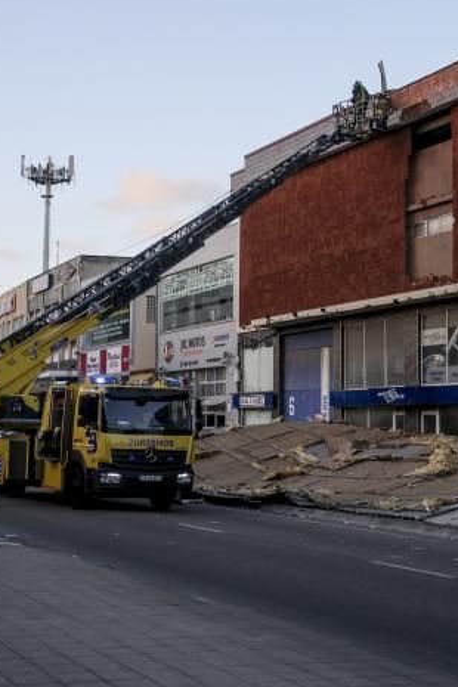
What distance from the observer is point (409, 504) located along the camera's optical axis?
2346 cm

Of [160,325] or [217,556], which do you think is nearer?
[217,556]

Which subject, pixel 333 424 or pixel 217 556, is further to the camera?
pixel 333 424

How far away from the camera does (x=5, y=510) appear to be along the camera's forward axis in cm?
2490

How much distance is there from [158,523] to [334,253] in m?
23.9

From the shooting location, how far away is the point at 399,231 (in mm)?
40408

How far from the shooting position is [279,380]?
4869 cm

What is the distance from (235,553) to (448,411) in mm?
22673

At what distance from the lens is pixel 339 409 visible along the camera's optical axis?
4375cm

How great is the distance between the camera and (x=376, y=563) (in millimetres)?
15741

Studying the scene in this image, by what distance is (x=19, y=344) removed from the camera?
1191 inches

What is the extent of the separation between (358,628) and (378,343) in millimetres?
31958

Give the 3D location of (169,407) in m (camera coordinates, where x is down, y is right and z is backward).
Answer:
(1.35, -1.27, -25.38)

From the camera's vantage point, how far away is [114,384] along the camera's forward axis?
83.1 ft

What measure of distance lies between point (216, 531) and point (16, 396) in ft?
31.0

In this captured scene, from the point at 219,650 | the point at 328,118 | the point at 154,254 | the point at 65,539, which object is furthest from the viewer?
the point at 328,118

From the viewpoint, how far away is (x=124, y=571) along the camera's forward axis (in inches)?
565

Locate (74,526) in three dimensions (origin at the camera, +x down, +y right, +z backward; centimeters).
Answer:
(320, -270, -2091)

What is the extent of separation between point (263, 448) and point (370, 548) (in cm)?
1538

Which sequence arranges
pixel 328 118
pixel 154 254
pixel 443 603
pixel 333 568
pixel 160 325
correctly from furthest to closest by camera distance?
pixel 160 325 → pixel 328 118 → pixel 154 254 → pixel 333 568 → pixel 443 603

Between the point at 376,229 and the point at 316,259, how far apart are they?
13.7 feet

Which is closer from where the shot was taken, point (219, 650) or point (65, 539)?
point (219, 650)

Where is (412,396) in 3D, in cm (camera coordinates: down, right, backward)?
(174, 604, -3927)
